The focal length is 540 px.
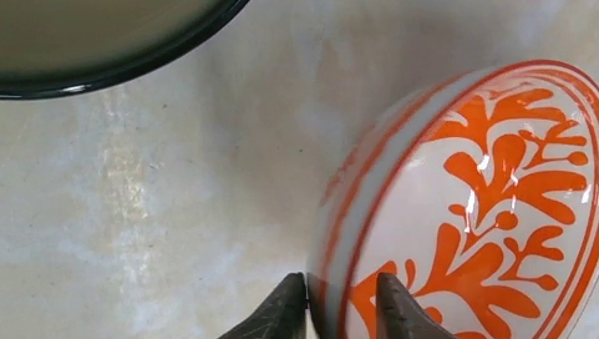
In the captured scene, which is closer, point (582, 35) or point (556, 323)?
point (556, 323)

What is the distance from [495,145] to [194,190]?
0.101m

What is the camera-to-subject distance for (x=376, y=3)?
0.592 ft

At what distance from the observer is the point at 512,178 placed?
170mm

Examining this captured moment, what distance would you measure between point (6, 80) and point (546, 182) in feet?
0.492

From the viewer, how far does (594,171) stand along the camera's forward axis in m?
0.164

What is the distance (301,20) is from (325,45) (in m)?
0.011

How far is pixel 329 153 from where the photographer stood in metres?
0.193

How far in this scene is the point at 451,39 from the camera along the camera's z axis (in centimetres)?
18.8

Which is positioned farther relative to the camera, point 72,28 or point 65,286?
point 65,286

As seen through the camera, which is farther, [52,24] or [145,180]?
[145,180]

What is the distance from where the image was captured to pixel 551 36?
192 millimetres

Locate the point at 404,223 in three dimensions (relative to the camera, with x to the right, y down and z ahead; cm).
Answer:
(3.4, 1.7, 16.9)

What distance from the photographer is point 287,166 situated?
0.632 feet

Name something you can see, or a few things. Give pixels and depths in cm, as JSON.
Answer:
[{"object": "orange-patterned bowl", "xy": [476, 229], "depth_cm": 17.6}]

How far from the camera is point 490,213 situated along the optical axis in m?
0.175

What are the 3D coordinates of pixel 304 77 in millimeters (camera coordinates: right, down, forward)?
(2, -30, 184)

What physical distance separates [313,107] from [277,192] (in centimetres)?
3.3
